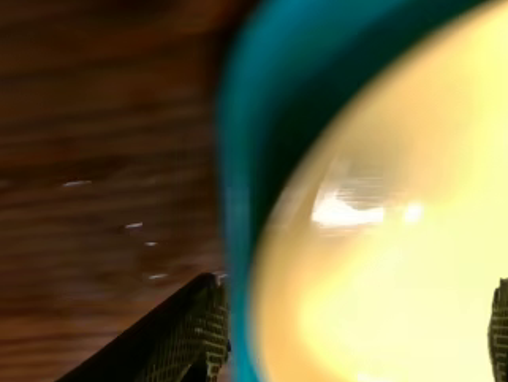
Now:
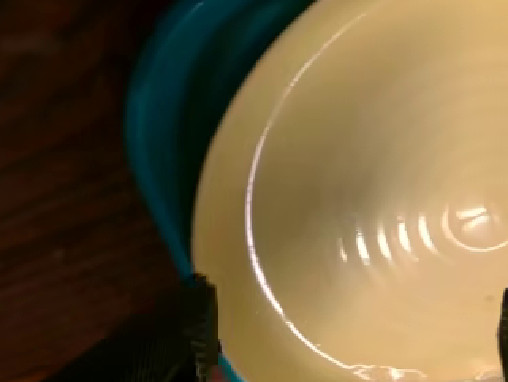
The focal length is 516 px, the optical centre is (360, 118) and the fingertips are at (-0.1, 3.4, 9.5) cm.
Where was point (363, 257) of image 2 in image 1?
[411, 264]
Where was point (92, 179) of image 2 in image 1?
[143, 110]
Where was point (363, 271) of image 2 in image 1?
[408, 277]
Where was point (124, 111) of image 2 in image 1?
[230, 43]
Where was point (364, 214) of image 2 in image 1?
[427, 221]
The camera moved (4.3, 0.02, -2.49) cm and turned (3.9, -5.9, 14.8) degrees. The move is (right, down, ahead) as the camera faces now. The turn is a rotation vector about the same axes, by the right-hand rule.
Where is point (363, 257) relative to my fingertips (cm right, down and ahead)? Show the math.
Match in image 1: (411, 264)
Lens distortion: small
Without the rotation = (411, 264) rotated by (-3.9, 5.9, -14.8) degrees = (509, 280)
Parallax in x = 509 − 363 = 146 px
Pixels from centre = 509 − 360 = 149 px
Depth = (focal length × move right − pixels from centre × move ahead) / parallax = (516 × 4.3 − 149 × (-2.49)) / 146 = (2218.8 − (-371.01)) / 146 = 2589.81 / 146 = 17.7 cm
Right of the camera = (x − centre x) × depth / focal length = (363 − 360) × 17.7 / 516 = 0.1 cm
Down from the camera = (y − centre y) × depth / focal length = (257 − 118) × 17.7 / 516 = 4.8 cm
From the fingertips = (right, down, depth) − fingertips = (0.1, 4.8, 17.7) − (-0.1, 3.4, 9.5) = (0.2, 1.4, 8.2) cm
Would closing now pinch that exact spot? no
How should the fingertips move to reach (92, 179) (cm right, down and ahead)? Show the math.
Match in image 1: (143, 110)
Lens distortion: small
Without the rotation = (143, 110) rotated by (-3.9, 5.9, -14.8) degrees = (211, 192)
Parallax in x = 211 − 92 = 119 px
Pixels from centre = 211 − 360 = -149 px
Depth = (focal length × move right − pixels from centre × move ahead) / parallax = (516 × 4.3 − (-149) × (-2.49)) / 119 = (2218.8 − 371.01) / 119 = 1847.79 / 119 = 15.5 cm
Right of the camera = (x − centre x) × depth / focal length = (92 − 360) × 15.5 / 516 = -8.1 cm
Down from the camera = (y − centre y) × depth / focal length = (179 − 118) × 15.5 / 516 = 1.8 cm
From the fingertips = (right, down, depth) − fingertips = (-8.1, 1.8, 15.5) − (-0.1, 3.4, 9.5) = (-8.0, -1.6, 6.0) cm
Would closing now pinch that exact spot? no
